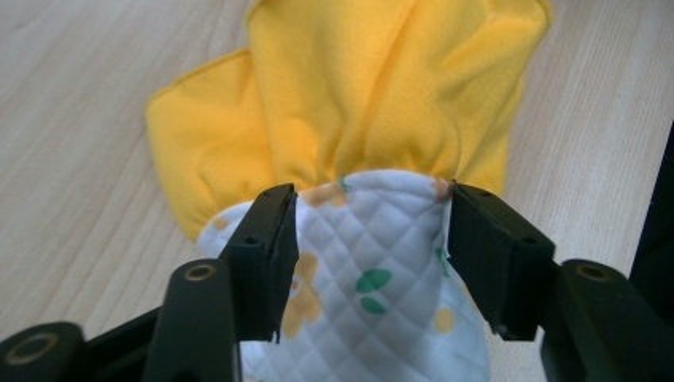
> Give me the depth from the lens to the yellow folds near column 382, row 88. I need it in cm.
11.5
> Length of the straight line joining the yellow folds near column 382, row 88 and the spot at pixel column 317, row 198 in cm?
4.3
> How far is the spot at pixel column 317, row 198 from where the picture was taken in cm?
10.5
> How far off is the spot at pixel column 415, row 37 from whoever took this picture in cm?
11.4
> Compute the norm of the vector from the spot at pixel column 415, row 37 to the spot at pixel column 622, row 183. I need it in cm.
14.9
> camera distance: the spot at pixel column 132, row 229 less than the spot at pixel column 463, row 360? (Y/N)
N
